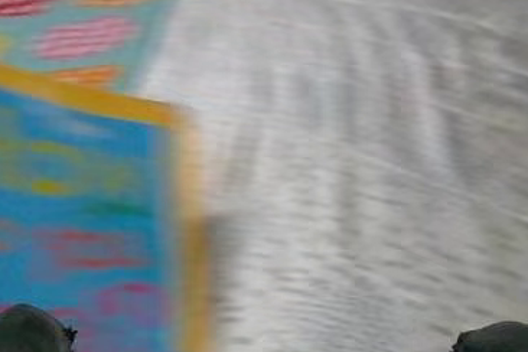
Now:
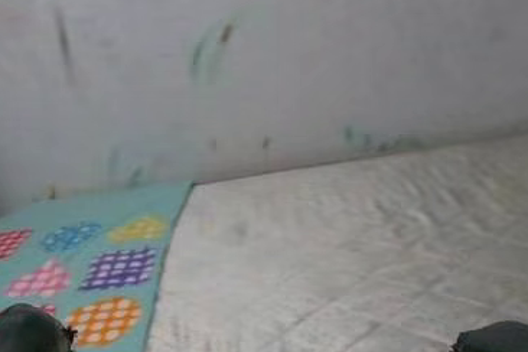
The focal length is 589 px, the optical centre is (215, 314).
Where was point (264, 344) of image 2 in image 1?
[303, 2]
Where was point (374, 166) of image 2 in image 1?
out of view
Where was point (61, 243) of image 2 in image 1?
out of view
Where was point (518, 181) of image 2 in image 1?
out of view
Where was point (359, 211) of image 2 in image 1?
out of view
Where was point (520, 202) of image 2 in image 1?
out of view
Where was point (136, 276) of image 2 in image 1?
out of view
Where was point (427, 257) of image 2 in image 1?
out of view
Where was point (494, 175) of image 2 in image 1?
out of view
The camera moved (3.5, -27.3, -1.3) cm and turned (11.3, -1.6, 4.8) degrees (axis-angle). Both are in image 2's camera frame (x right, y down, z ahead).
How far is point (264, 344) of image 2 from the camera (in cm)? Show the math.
Same point in image 1: (303, 2)
Lens distortion: small
Corrected for the turn = (303, 2) rotated by (-11.3, 1.6, -4.8) degrees = (292, 131)
Disparity in y = 131 - 344 = -213 px
Pixels from centre = 131 - 314 = -183 px
Depth = (focal length × move down - pixels from centre × move ahead) / disparity = (589 × (-27.3) - (-183) × (-1.3)) / (-213) = (-16079.7 - 237.9) / (-213) = -16317.6 / (-213) = 76.6 cm
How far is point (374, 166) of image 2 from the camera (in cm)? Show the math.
Same point in image 1: out of view, so can't triangulate
Depth by eye ≈ 122.1 cm
